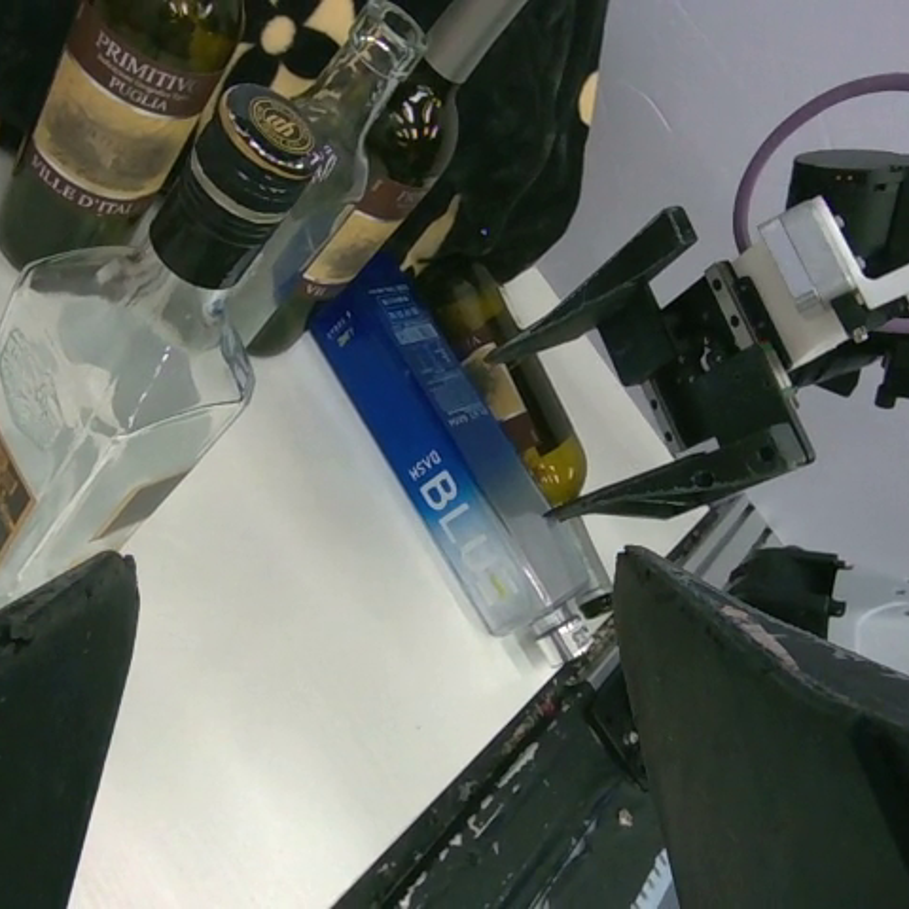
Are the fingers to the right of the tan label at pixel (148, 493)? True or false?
true
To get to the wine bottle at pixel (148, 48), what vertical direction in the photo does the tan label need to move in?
up
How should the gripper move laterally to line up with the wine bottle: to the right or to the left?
left
